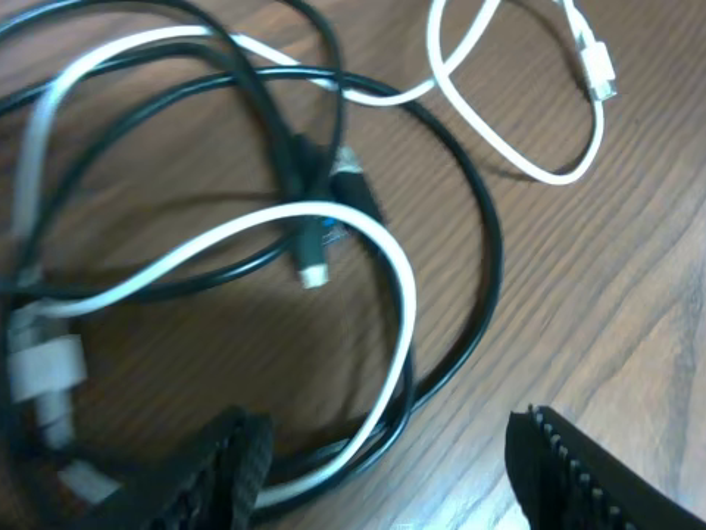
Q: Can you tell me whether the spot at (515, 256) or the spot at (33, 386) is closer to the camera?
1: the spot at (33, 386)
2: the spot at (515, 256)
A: 1
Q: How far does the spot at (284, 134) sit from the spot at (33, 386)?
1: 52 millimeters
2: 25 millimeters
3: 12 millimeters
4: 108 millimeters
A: 4
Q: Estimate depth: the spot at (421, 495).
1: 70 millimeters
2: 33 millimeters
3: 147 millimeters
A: 3
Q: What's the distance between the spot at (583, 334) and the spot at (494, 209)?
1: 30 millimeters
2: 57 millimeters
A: 2
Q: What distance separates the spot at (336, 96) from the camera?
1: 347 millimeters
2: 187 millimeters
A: 2
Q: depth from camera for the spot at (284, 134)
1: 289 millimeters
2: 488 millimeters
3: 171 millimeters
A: 3
